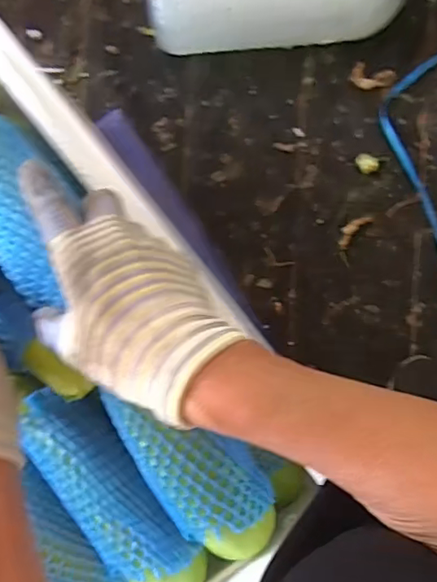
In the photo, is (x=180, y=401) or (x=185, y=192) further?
(x=185, y=192)

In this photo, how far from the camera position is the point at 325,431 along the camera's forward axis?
0.25 meters

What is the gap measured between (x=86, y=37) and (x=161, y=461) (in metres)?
0.55

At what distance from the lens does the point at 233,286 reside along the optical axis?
1.923ft

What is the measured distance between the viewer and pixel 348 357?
2.094 feet

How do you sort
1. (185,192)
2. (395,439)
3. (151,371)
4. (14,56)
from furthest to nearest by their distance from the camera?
(185,192), (14,56), (151,371), (395,439)

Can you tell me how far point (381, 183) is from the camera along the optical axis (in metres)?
0.65

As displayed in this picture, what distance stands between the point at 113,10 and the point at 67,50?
7.3cm

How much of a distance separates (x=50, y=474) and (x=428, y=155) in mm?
516

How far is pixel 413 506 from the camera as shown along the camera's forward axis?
0.24 metres

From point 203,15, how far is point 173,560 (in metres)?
0.54

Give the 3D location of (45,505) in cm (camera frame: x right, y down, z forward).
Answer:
(-13.6, 16.9, 42.4)

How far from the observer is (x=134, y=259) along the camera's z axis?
12.08 inches

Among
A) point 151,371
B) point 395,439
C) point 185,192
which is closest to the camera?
point 395,439

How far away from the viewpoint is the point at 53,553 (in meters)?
0.42

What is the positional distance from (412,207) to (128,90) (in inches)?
14.25

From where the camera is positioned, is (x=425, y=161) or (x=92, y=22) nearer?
(x=425, y=161)

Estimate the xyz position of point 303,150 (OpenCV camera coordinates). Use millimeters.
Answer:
(98, -157, 659)

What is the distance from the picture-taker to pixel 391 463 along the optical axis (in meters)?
0.24

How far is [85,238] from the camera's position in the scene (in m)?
0.31

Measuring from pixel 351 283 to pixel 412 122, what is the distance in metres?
0.19

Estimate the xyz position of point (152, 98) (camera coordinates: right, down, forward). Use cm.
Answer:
(-7.7, -22.3, 69.6)

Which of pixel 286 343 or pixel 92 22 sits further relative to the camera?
pixel 92 22
